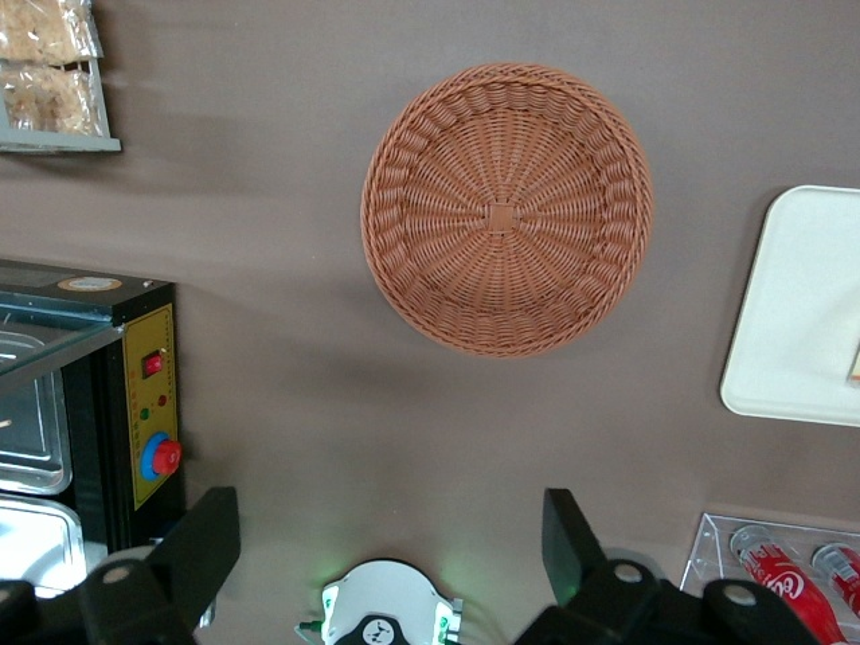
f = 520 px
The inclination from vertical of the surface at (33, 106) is 78 deg.
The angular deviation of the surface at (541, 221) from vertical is 89 deg.
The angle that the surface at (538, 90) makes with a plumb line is 26 deg.
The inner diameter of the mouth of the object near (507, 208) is 274 mm.
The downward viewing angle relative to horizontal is 73 deg.
